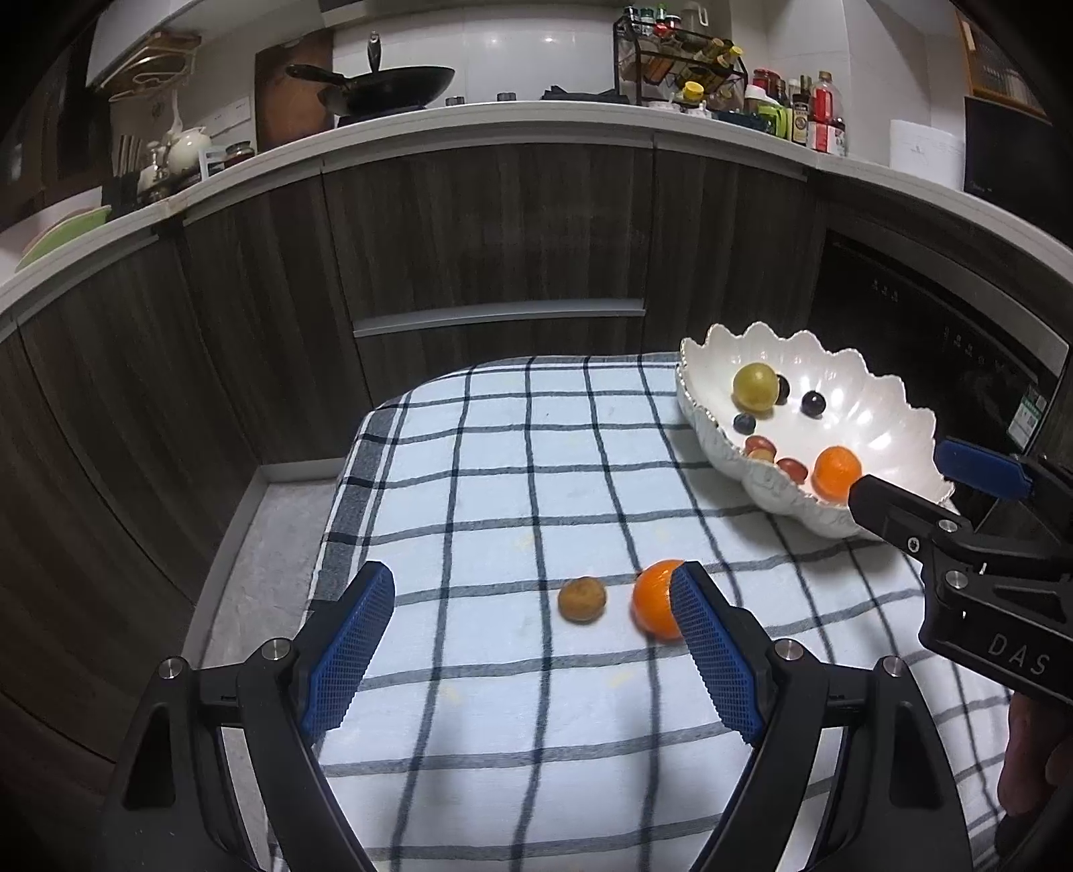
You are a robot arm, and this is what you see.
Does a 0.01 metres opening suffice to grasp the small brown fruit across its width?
no
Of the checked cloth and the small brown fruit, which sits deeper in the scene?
the checked cloth
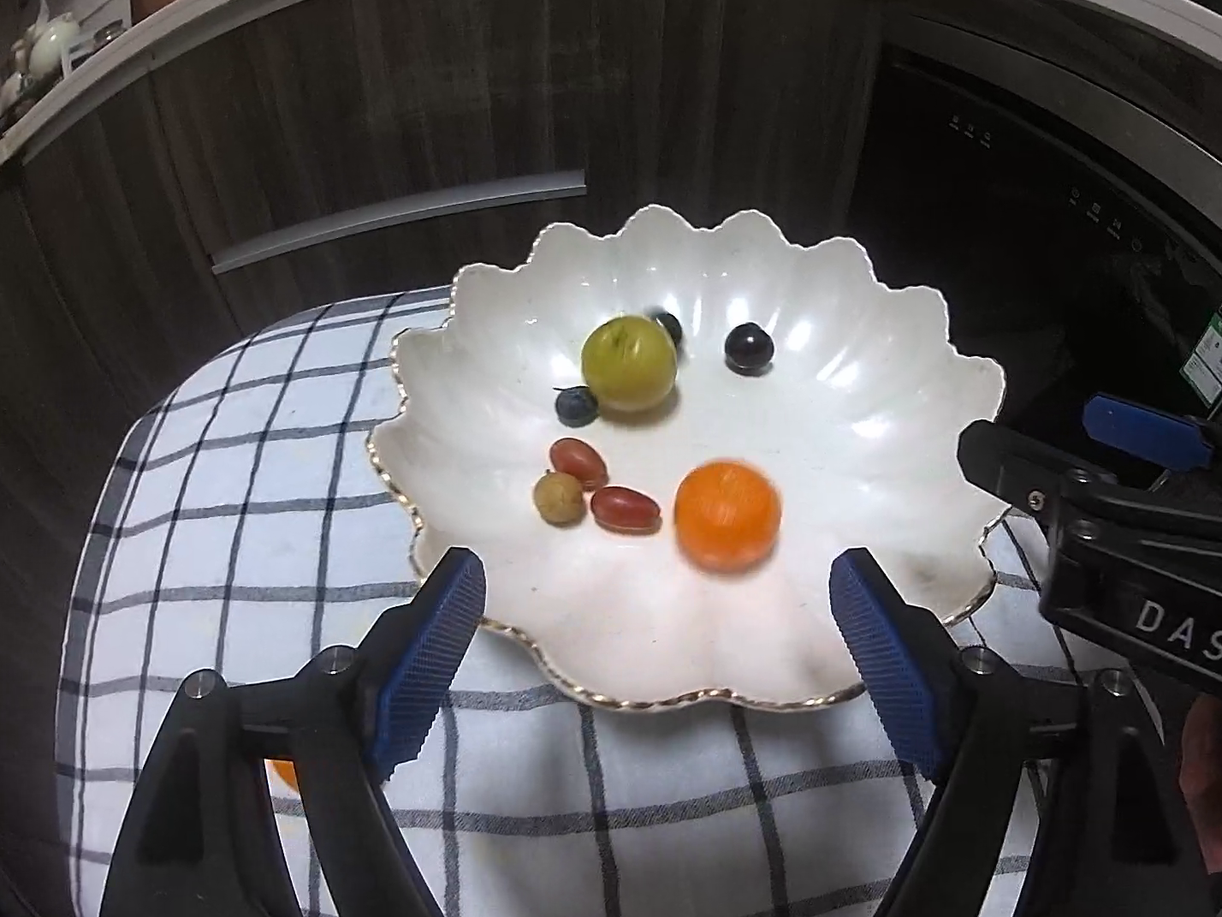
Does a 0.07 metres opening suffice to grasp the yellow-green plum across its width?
yes
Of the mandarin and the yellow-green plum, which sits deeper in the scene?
the yellow-green plum
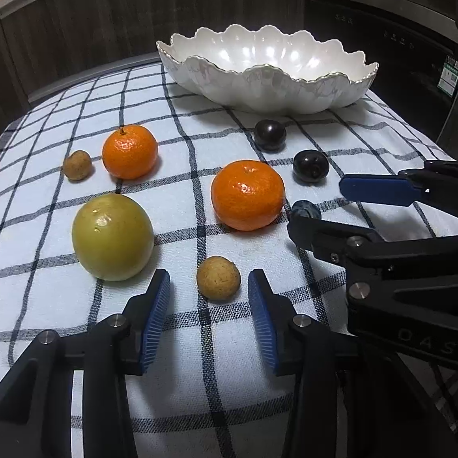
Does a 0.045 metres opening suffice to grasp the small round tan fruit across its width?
yes
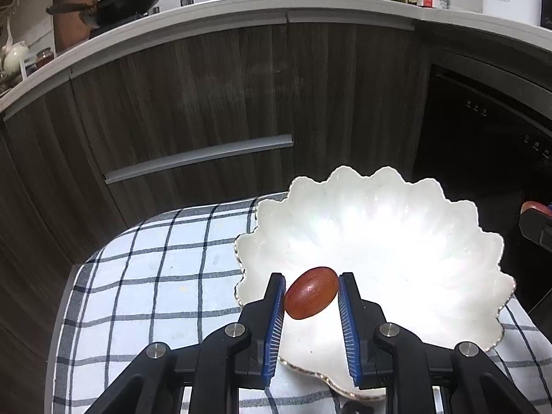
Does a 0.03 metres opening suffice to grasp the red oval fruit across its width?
yes
